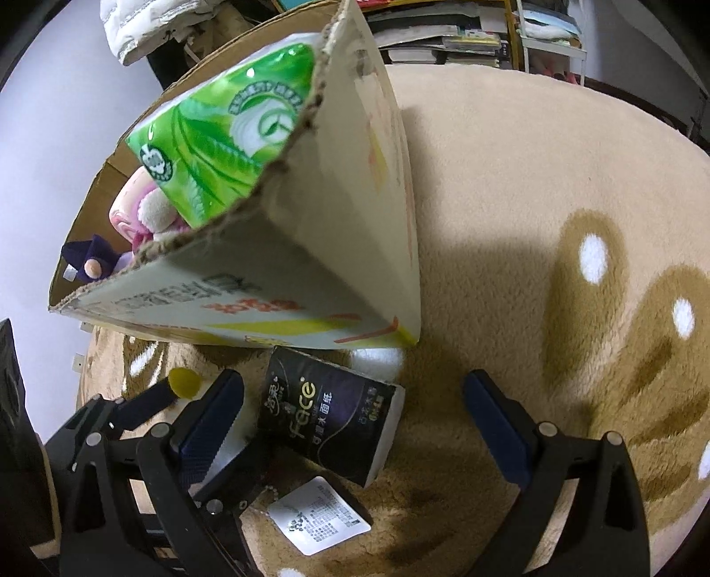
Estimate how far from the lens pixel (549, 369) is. approx. 95 millimetres
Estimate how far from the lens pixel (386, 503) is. approx. 102 millimetres
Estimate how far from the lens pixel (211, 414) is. approx. 80 millimetres
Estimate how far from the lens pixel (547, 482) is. approx. 43 millimetres
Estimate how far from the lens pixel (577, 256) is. approx. 104 millimetres
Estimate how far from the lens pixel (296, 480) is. approx. 121 millimetres
